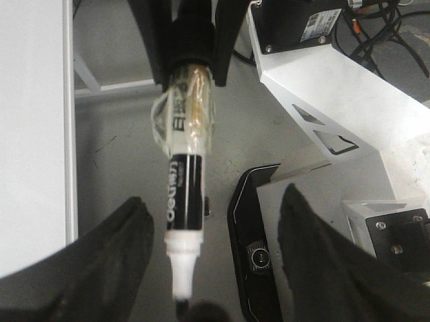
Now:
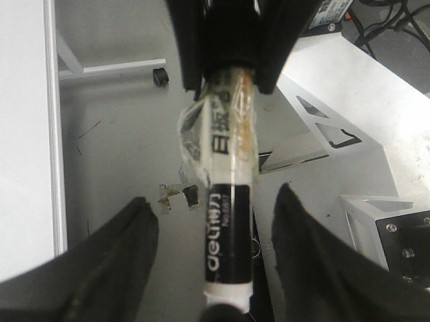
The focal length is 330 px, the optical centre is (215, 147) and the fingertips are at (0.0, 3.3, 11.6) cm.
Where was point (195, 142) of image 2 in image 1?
[163, 125]
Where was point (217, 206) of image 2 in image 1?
[174, 171]
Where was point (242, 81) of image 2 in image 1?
[197, 75]
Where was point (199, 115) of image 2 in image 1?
[165, 103]
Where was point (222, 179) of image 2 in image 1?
[179, 150]
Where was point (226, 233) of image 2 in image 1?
[181, 193]
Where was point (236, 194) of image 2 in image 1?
[191, 162]
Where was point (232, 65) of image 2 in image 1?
[189, 62]
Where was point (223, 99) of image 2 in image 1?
[182, 89]
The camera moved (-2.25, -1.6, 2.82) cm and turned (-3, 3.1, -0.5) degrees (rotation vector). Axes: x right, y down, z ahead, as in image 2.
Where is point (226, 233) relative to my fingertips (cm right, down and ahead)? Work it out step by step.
Same point in image 1: (181, 193)
Lens distortion: small
Corrected for the turn = (181, 193) rotated by (3, -3.1, 0.5) degrees = (163, 175)
Disparity in x = 163 − 226 = -63 px
Pixels from centre = 163 − 215 = -52 px
Depth = (focal length × move right − pixels from centre × move ahead) / disparity = (330 × (-2.25) − (-52) × 2.82) / (-63) = (-742.5 − (-146.64)) / (-63) = -595.86 / (-63) = 9.5 cm
Right of the camera = (x − centre x) × depth / focal length = (226 − 215) × 9.5 / 330 = 0.3 cm
Down from the camera = (y − centre y) × depth / focal length = (233 − 147) × 9.5 / 330 = 2.5 cm
Offset = (right, down, depth) − fingertips = (0.3, 2.5, 9.5) − (0.0, 3.3, 11.6) = (0.3, -0.8, -2.1) cm
Between the fingers? maybe
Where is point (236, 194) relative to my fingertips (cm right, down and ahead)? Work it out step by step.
Same point in image 1: (191, 162)
Lens distortion: small
Corrected for the turn = (191, 162) rotated by (3, -3.1, 0.5) degrees = (173, 144)
Disparity in x = 173 − 236 = -63 px
Pixels from centre = 173 − 215 = -42 px
Depth = (focal length × move right − pixels from centre × move ahead) / disparity = (330 × (-2.25) − (-42) × 2.82) / (-63) = (-742.5 − (-118.44)) / (-63) = -624.06 / (-63) = 9.9 cm
Right of the camera = (x − centre x) × depth / focal length = (236 − 215) × 9.9 / 330 = 0.6 cm
Down from the camera = (y − centre y) × depth / focal length = (194 − 147) × 9.9 / 330 = 1.4 cm
Offset = (right, down, depth) − fingertips = (0.6, 1.4, 9.9) − (0.0, 3.3, 11.6) = (0.6, -1.9, -1.7) cm
Between the fingers? no
